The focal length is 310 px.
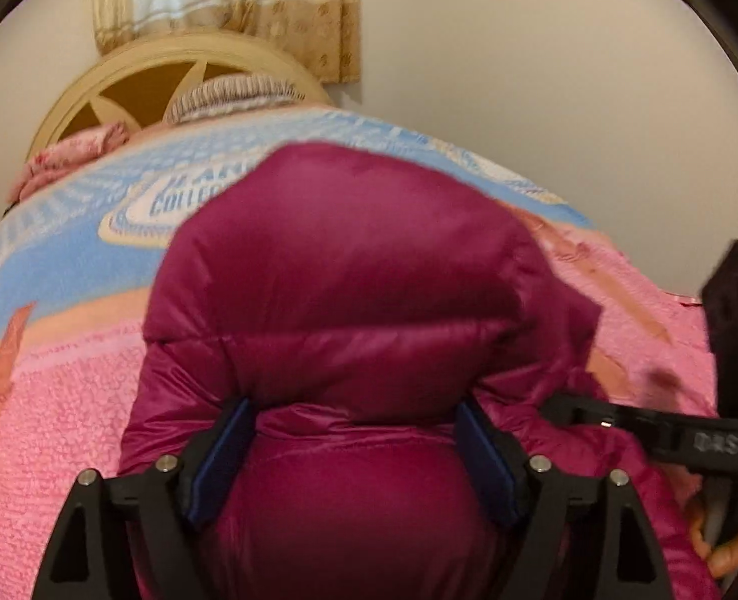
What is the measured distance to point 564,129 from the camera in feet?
3.207

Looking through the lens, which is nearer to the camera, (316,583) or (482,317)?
(316,583)

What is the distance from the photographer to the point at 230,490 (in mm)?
76

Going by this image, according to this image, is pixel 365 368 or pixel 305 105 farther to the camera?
pixel 305 105

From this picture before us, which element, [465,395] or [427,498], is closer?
[427,498]

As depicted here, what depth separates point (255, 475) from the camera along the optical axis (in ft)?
0.277

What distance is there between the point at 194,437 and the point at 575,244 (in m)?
0.392

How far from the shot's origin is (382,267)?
94 mm

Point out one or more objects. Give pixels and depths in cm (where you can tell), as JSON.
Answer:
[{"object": "pink folded cloth", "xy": [68, 154]}, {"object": "magenta puffer jacket", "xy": [350, 289], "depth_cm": 9.5}, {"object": "round cream headboard", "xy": [125, 88]}, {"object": "striped pillow", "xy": [230, 96], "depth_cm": 103.2}]

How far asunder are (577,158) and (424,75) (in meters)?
1.149

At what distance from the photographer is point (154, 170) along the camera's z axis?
1.516ft

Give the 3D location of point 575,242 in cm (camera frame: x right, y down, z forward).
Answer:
(25.1, -7.3, 30.6)

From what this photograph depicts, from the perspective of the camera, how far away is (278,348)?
0.098 metres

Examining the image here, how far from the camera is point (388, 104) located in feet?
5.529

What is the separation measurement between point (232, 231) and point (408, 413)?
3.49 inches

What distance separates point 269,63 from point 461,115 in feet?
3.590

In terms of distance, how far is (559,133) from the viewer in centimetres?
101.2

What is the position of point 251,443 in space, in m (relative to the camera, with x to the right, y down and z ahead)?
(-0.043, 0.052, 0.098)
